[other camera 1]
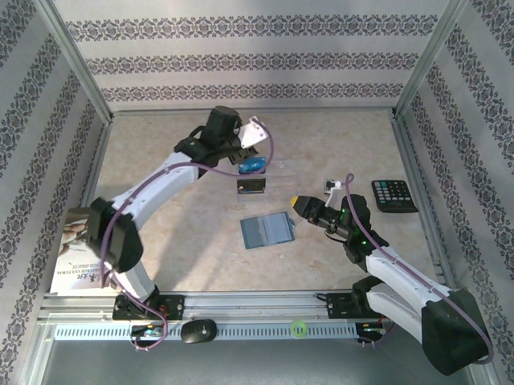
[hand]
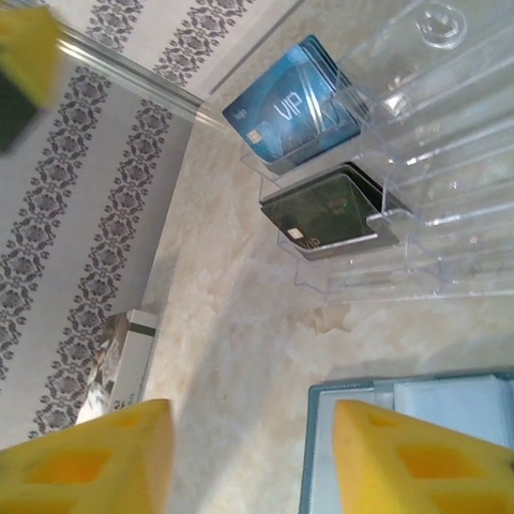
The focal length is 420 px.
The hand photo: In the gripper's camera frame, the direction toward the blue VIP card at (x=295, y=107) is up.
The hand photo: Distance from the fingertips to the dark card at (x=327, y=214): 0.19m.
